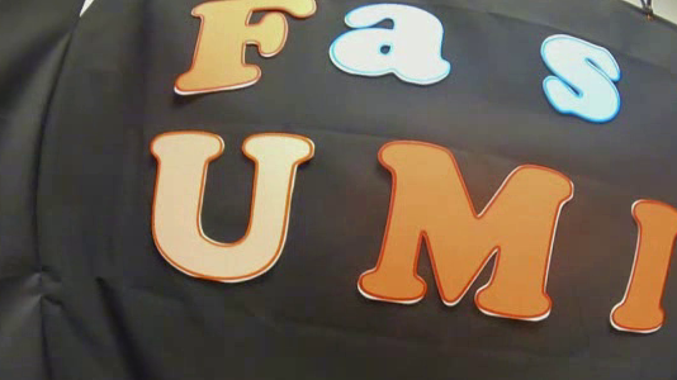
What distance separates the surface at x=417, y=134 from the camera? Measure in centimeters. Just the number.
68.9
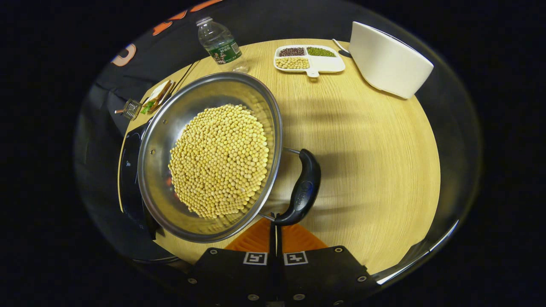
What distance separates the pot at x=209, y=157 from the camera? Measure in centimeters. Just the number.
20.9
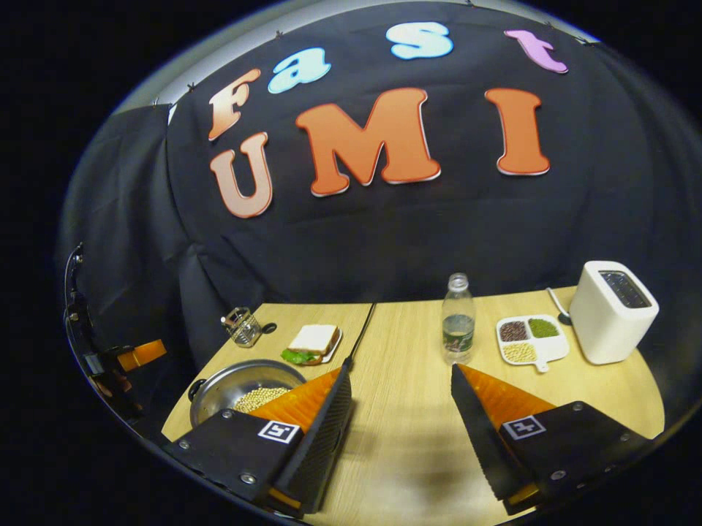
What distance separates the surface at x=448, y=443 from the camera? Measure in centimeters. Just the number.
18.8
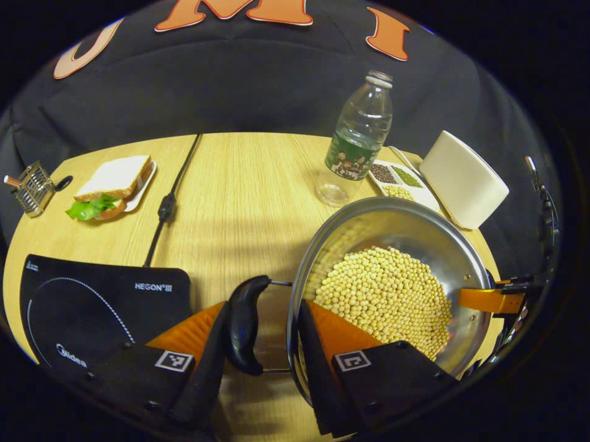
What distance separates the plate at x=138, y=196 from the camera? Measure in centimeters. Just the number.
21.3
